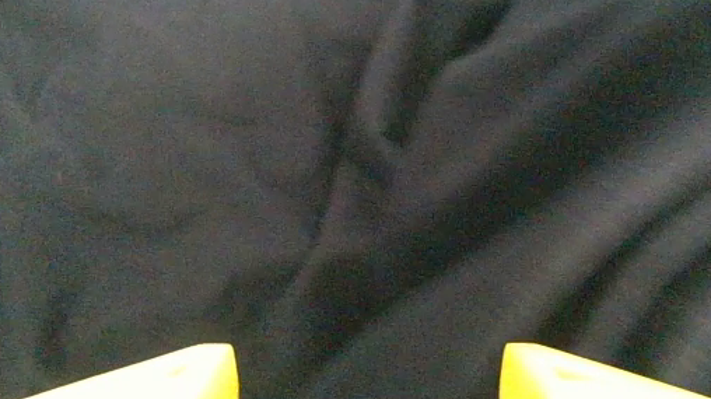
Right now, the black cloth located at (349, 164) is 0.147 m from the gripper tips.
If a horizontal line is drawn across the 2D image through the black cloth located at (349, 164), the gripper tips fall below it.
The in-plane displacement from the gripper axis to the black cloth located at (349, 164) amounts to 0.008 m to the left and 0.028 m down.
